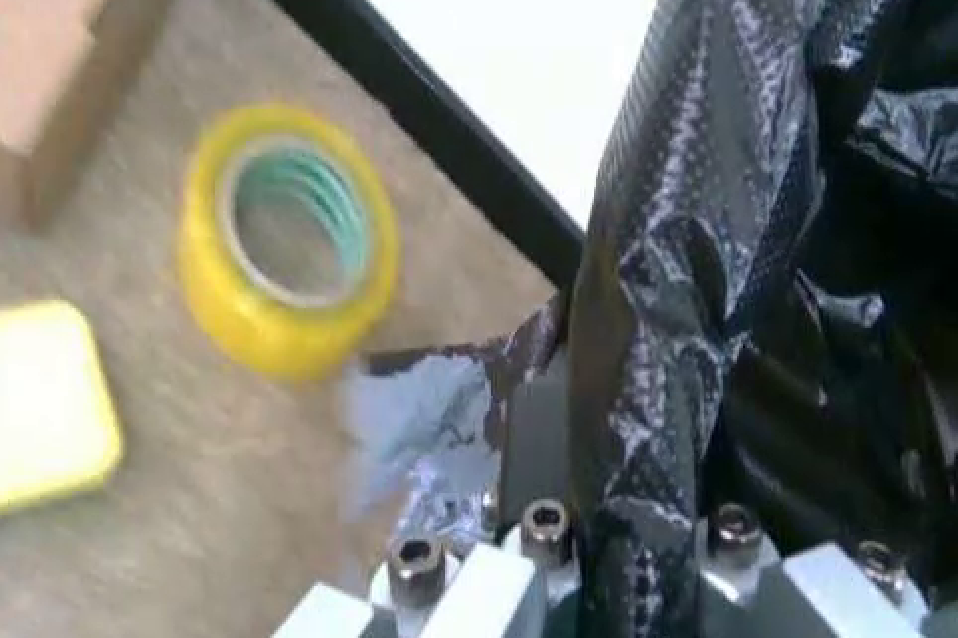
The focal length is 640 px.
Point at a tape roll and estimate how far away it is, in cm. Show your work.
Position in the image: (263, 154)
Edges: (181, 230), (399, 254)
Size in the image = sqrt((399 - 181)^2 + (254 - 230)^2) = 219 px
Actual size ≈ 11.6 cm
Distance = focal length * actual size / size in the image = 640 * 11.6 / 219 = 33.9 cm
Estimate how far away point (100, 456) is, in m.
0.29
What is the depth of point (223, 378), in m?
0.36
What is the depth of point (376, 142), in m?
0.47
